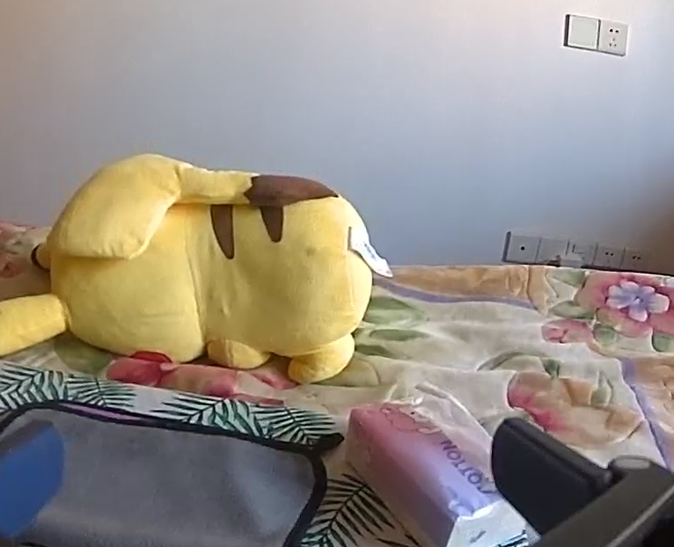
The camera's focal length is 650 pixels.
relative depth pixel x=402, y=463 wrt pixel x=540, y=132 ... -3.7 feet
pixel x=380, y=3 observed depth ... 5.1 feet
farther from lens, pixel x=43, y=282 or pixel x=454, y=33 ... Pixel x=454, y=33
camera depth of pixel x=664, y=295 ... 3.1 feet
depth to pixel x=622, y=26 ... 4.9 feet
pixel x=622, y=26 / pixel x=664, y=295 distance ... 2.9 feet
